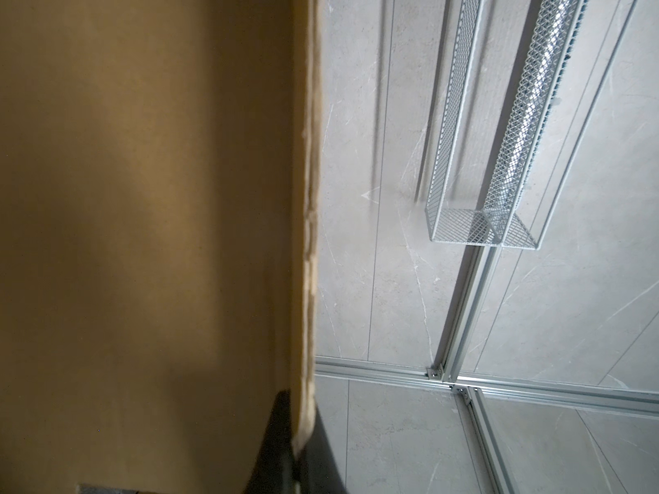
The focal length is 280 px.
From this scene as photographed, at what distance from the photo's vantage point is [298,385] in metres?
0.068

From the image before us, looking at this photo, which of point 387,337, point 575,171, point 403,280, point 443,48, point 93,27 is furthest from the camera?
point 387,337

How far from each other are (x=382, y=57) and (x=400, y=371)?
0.644 meters

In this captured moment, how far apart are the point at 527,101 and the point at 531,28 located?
0.254 feet

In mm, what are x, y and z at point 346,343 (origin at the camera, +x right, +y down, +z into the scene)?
(36, 229, 709)

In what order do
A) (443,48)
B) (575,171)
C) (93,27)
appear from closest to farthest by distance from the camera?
(93,27) → (443,48) → (575,171)

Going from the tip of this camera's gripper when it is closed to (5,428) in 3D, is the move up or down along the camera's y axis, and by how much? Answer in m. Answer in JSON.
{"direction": "down", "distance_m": 0.022}

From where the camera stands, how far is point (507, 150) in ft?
1.415

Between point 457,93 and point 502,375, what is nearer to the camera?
point 457,93

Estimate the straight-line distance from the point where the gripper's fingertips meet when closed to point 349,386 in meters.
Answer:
0.685

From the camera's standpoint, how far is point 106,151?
0.249 ft

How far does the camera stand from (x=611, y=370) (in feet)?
2.242

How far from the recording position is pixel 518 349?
0.673m

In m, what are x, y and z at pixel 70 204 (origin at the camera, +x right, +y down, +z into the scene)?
(-0.083, -0.013, 0.079)

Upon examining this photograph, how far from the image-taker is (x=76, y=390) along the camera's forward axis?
0.098 m

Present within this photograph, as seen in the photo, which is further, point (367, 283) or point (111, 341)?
point (367, 283)

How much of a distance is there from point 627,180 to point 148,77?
0.637m

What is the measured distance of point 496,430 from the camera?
2.133 feet

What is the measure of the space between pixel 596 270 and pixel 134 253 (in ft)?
2.341

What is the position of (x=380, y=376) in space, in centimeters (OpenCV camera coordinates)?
(12.3, 30.9, 72.5)

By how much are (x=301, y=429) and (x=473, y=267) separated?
55.0cm

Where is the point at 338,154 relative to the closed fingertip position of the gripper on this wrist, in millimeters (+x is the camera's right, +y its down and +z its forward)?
(24, -196, 377)

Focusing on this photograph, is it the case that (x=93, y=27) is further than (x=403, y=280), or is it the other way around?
(x=403, y=280)

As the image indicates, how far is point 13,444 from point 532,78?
55.3 cm

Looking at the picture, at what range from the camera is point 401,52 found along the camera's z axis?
0.397 m

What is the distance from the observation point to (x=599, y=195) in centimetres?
48.8

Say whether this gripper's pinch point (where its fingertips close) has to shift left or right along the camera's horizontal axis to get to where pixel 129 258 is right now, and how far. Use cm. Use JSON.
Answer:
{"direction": "left", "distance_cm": 5.5}
